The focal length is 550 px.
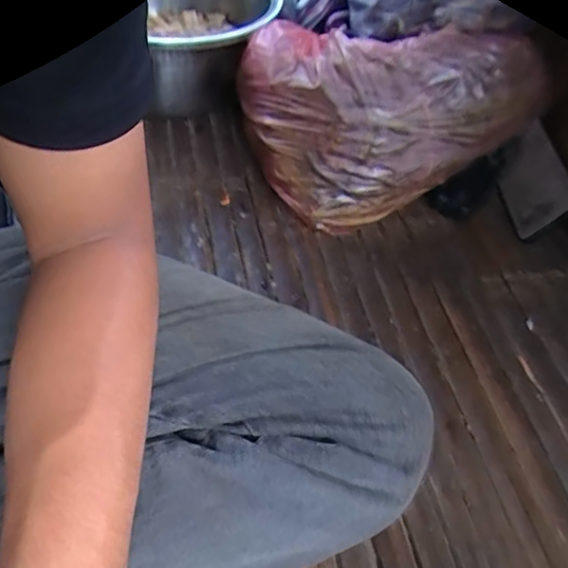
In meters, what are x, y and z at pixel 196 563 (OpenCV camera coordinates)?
(-0.045, 0.145, 0.283)

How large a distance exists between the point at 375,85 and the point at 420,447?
1.136ft

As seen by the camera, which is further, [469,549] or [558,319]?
[558,319]

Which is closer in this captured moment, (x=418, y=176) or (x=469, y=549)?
(x=469, y=549)

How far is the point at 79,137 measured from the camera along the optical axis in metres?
0.252

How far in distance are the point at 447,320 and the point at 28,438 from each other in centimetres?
40.5

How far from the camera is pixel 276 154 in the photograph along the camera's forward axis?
588 mm

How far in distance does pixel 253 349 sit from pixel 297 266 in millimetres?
248

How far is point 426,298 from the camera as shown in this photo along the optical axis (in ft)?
1.828

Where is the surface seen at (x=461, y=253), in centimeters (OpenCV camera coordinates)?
(19.9, -3.4, 61.4)

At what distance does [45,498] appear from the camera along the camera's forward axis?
219 mm

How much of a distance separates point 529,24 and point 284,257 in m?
0.372

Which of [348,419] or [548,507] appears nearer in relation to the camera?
[348,419]

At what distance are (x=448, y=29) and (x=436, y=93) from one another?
8.8 cm

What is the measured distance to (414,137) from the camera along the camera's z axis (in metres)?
0.533

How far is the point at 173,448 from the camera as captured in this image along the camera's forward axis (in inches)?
11.59

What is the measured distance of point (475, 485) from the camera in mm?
433

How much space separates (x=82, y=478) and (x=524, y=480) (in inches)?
14.15

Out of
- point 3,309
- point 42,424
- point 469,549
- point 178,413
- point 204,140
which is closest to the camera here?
point 42,424

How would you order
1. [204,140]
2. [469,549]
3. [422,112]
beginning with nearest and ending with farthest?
[469,549] → [422,112] → [204,140]

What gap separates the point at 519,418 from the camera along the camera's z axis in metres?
0.473

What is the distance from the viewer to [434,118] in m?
0.549

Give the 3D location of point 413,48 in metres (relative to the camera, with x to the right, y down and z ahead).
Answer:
(0.132, -0.238, 0.553)
